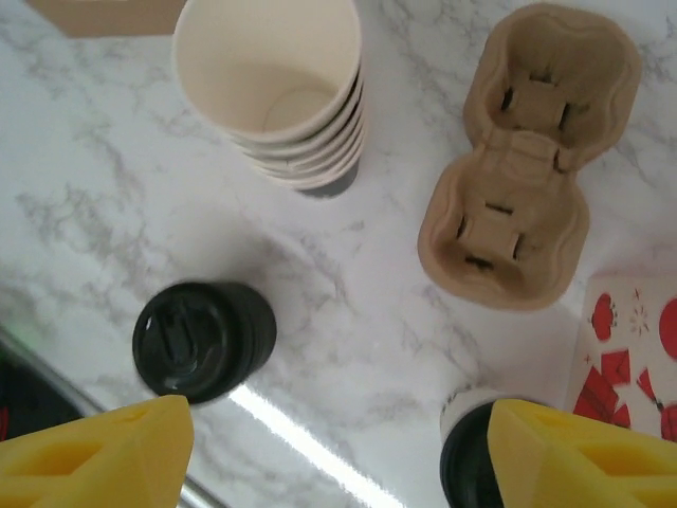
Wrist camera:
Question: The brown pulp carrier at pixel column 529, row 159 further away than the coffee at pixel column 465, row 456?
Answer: yes

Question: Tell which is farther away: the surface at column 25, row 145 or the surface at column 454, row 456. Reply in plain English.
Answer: Of the two, the surface at column 25, row 145 and the surface at column 454, row 456, the farther is the surface at column 25, row 145.

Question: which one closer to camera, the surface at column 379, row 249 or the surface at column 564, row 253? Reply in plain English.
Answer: Between the surface at column 379, row 249 and the surface at column 564, row 253, the one closer to the camera is the surface at column 564, row 253.

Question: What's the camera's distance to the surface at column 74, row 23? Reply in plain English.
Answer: From the viewpoint of this photo, the surface at column 74, row 23 is 39.2 cm away.

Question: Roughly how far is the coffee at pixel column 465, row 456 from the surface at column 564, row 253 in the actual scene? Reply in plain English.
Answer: The vector from the coffee at pixel column 465, row 456 to the surface at column 564, row 253 has a length of 14.9 cm.

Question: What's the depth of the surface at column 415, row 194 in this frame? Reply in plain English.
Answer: Along the camera's viewing axis, the surface at column 415, row 194 is 37.1 cm out.

